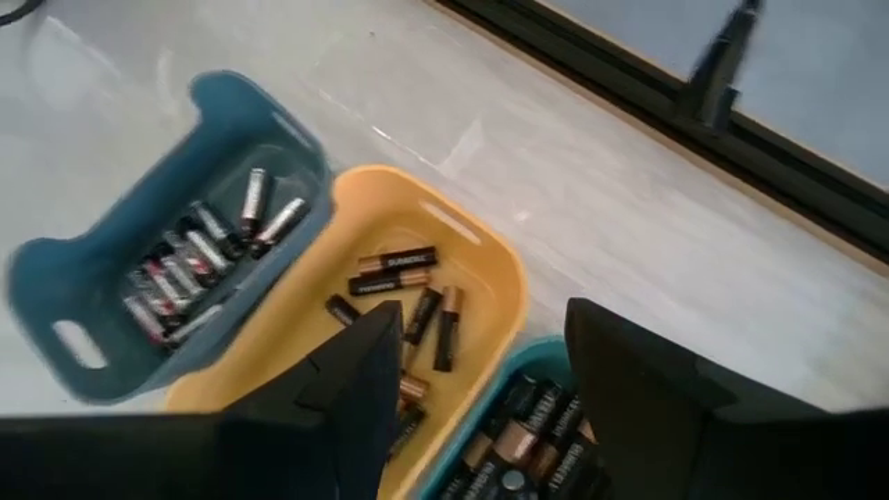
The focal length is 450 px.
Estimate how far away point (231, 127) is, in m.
0.25
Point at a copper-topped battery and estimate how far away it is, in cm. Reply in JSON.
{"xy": [418, 257], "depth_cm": 23.6}
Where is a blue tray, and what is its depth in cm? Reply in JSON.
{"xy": [65, 271], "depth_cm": 23.2}
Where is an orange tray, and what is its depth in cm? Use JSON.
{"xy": [393, 215], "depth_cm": 23.6}
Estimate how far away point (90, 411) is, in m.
0.26
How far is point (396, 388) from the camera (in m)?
0.10
